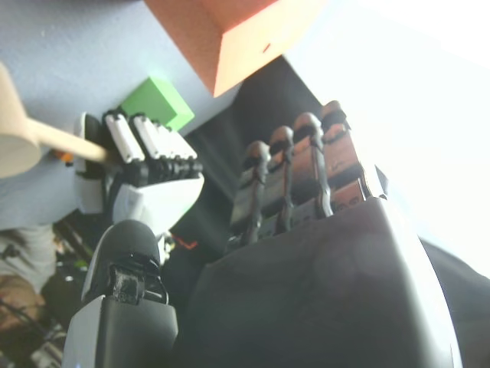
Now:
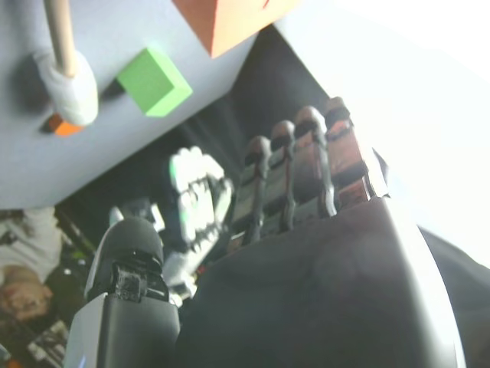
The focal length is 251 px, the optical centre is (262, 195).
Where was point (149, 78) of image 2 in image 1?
[152, 106]
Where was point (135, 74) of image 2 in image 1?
[138, 102]
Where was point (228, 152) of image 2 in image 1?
[229, 165]
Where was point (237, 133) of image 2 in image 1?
[238, 146]
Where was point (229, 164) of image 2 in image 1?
[230, 177]
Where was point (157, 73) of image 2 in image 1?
[160, 101]
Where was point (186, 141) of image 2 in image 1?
hidden
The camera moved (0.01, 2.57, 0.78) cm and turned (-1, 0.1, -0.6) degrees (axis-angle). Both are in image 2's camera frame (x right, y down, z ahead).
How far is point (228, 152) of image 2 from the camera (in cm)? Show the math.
In image 1: (229, 165)
Lens distortion: small
Without the rotation = (229, 165) rotated by (1, -0.1, 0.6) degrees = (229, 160)
Shift in y = 160 − 152 = 8 px, too small to triangulate
Depth ≈ 84.1 cm
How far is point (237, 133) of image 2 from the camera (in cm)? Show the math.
In image 1: (238, 146)
Lens distortion: small
Without the rotation = (238, 146) rotated by (1, -0.1, 0.6) degrees = (238, 141)
Shift in y = 141 − 133 = 8 px, too small to triangulate
Depth ≈ 84.7 cm
